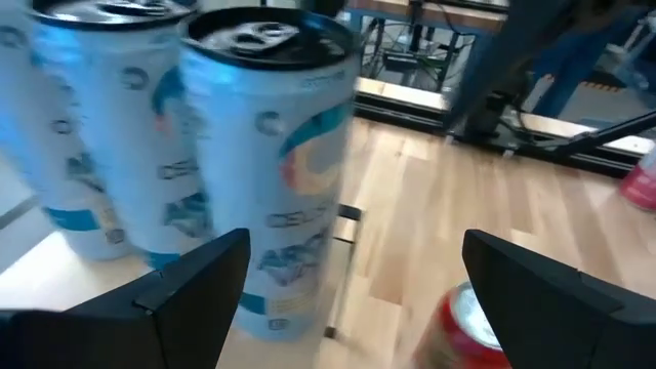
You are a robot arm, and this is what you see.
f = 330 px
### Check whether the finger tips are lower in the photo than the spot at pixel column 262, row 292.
Nope.

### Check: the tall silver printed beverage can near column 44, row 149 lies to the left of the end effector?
yep

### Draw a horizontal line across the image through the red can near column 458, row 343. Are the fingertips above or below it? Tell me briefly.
In the image, the fingertips are above the red can near column 458, row 343.

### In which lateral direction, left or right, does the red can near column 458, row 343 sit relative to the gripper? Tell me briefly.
Right, no doubt.

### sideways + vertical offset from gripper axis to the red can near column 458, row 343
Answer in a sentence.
To center the red can near column 458, row 343 on the tool axis, the gripper moves 3.1 in right and 4.9 in down.

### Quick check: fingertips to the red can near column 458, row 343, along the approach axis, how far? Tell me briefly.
Roughly 3.2 in ahead of the tips.

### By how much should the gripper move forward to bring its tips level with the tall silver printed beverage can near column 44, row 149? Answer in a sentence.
The tall silver printed beverage can near column 44, row 149 is 2.0 in ahead.

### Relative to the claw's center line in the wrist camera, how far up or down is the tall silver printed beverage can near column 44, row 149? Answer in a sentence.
Go 0.8 in up.

